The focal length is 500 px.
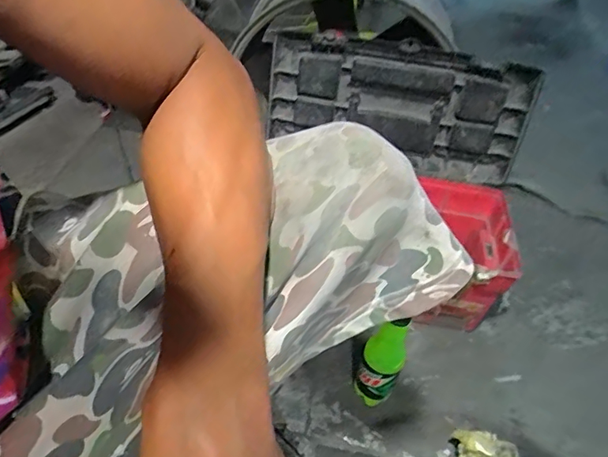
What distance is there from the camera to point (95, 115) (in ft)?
4.046

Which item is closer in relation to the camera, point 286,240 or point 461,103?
point 286,240

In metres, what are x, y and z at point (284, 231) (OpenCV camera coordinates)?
(-0.012, 0.002, 0.317)

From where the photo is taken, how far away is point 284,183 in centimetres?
32.3

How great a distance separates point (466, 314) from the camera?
81.6 cm

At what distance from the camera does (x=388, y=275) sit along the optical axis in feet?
1.205

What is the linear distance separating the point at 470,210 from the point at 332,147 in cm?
60.0

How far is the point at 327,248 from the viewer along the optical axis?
31.1 centimetres

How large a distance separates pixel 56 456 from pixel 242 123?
217mm

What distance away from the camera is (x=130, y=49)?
0.916 ft

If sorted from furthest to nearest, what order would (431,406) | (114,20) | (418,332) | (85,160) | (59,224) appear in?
(85,160)
(418,332)
(431,406)
(59,224)
(114,20)

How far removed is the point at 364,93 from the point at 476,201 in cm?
26.7

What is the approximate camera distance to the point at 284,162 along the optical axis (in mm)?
335

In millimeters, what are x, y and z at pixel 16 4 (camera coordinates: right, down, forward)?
(-137, -107, 237)

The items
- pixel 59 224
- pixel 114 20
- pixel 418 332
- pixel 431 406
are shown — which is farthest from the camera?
pixel 418 332

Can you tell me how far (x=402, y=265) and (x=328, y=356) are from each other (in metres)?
0.450

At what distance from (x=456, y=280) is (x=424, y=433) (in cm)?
42.4

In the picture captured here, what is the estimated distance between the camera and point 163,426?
212 mm

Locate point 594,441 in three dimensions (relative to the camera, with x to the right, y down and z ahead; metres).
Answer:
(0.417, 0.306, 0.715)

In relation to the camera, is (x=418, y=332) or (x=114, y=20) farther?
(x=418, y=332)

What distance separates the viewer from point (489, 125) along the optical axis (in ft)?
2.719

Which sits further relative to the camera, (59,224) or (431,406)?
(431,406)

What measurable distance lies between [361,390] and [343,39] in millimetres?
534
